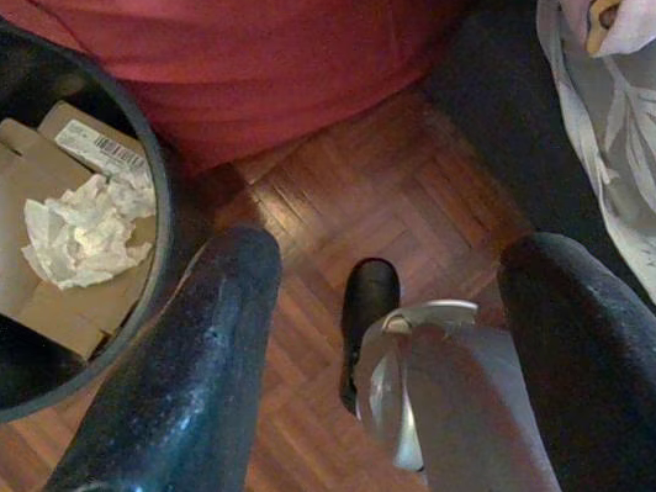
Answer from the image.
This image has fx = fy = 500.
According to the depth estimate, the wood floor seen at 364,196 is 0.636 m from the camera.
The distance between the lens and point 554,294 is 0.080 m.
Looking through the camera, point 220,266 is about 0.080 m away.
